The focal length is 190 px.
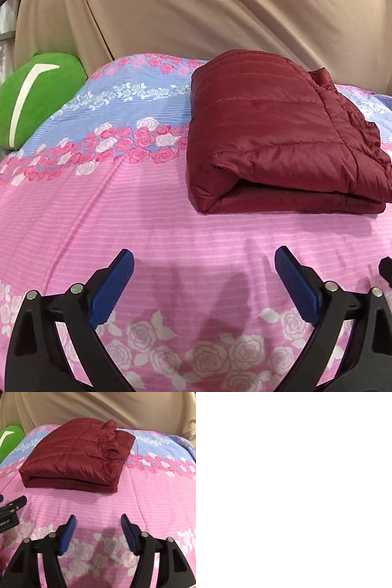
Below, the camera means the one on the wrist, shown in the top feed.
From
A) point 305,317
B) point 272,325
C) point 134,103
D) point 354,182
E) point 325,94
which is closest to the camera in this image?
point 305,317

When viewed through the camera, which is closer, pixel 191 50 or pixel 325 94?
pixel 325 94

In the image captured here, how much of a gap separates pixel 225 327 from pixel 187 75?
518 mm

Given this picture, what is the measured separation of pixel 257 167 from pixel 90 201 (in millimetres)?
174

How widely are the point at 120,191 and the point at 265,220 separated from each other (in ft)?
0.50

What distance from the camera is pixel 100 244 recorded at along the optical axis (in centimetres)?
14.7

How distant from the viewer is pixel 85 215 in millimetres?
170

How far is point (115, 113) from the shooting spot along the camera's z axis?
33.5 cm

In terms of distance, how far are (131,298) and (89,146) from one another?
0.26 meters

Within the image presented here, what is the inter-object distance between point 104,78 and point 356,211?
0.59m

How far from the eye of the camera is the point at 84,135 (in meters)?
0.30

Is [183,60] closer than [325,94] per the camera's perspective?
No

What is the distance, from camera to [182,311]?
110mm

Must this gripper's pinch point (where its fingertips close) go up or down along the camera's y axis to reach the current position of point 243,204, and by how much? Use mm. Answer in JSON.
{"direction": "up", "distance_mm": 28}

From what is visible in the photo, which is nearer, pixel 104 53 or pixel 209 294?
pixel 209 294

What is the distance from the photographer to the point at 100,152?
0.26 metres

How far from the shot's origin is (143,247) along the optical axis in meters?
0.15

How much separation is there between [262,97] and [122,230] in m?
0.18

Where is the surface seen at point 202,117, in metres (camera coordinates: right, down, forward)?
(0.006, -0.075, 0.167)

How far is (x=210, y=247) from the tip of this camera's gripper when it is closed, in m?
0.02

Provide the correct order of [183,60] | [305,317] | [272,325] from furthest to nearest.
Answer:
[183,60] > [272,325] > [305,317]

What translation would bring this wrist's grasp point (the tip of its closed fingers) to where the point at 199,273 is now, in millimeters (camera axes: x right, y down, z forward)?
(-2, 22, -1)

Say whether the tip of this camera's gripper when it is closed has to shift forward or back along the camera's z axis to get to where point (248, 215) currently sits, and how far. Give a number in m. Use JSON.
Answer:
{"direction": "forward", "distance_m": 0.033}

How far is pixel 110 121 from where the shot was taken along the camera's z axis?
31.7cm

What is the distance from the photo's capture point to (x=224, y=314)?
10.6 cm

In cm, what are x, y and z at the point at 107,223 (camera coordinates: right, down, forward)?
(-8.6, 2.6, 16.4)

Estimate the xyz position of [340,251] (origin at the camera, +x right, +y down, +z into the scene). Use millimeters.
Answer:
(129, 50, 124)
